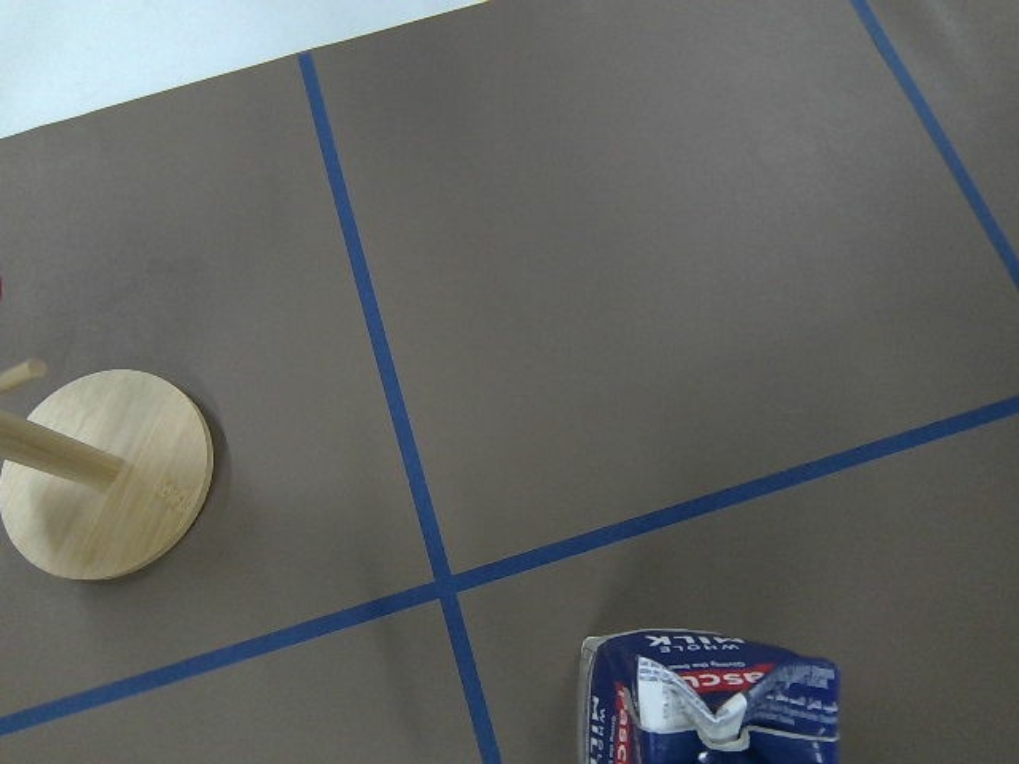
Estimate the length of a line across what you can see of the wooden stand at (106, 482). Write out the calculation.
Actual span ≈ 12.7 cm
Endpoints: (106, 371), (106, 578)
Span in pixels = 578 − 371 = 207 px
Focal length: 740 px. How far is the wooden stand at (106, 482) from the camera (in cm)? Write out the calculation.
Depth = focal length × actual span ÷ span in pixels = 740 × 12.7 ÷ 207 = 45.4 cm
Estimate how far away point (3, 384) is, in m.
0.298
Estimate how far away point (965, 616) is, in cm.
41.0
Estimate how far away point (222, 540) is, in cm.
44.1
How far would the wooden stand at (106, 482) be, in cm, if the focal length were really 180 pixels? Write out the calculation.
Depth = focal length × actual span ÷ span in pixels = 180 × 12.7 ÷ 207 = 11.0 cm
